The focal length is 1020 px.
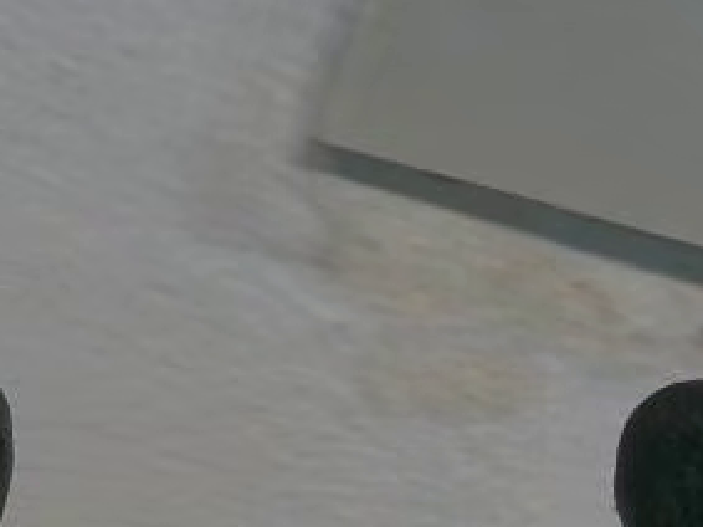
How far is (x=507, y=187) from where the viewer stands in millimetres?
186

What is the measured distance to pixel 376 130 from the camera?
7.11 inches

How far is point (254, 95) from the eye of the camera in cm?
17.7

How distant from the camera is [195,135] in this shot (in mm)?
180

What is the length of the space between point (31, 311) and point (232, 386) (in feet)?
0.141

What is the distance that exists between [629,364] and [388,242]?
0.181 feet

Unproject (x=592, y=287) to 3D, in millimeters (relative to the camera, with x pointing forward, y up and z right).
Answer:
(197, -5, 45)

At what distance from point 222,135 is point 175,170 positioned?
1.1 centimetres

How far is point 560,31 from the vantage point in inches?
6.77

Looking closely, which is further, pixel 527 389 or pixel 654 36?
pixel 527 389

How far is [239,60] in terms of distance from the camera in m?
0.174

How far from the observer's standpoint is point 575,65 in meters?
0.175

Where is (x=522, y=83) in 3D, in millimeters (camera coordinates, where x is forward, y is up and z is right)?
(176, 30, 28)

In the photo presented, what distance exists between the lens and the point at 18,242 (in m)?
0.189

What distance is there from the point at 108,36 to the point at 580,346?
4.18 inches

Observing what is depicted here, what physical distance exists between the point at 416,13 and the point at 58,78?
61 millimetres

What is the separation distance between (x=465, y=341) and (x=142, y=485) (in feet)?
0.252

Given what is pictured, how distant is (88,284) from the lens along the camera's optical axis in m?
0.194

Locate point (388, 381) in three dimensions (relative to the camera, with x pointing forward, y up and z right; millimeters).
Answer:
(207, -24, 8)

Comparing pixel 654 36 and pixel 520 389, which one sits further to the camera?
pixel 520 389
